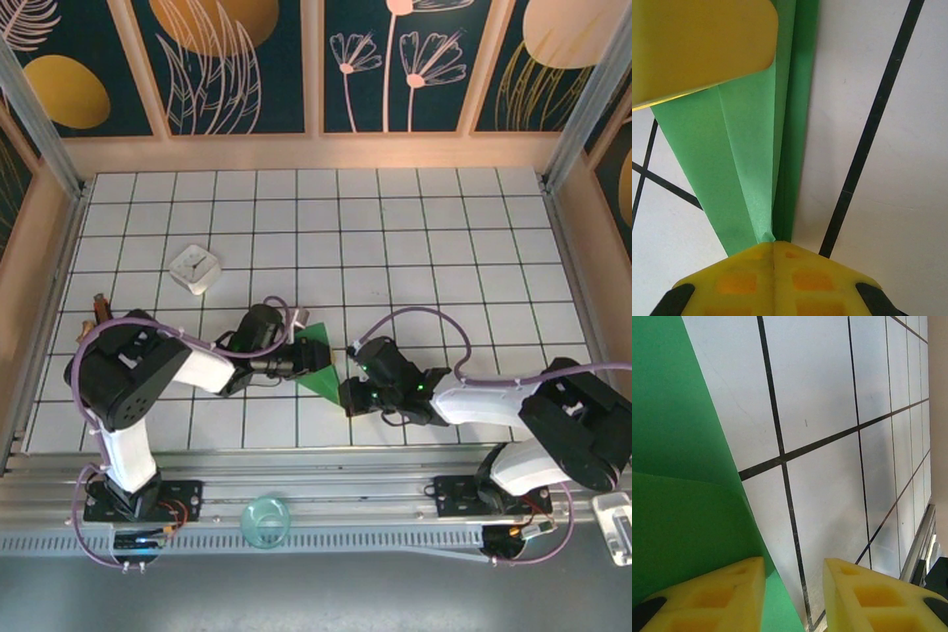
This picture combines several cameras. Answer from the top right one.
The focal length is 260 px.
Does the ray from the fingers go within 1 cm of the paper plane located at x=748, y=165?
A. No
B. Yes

A

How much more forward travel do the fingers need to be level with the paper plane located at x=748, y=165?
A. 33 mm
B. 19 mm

B

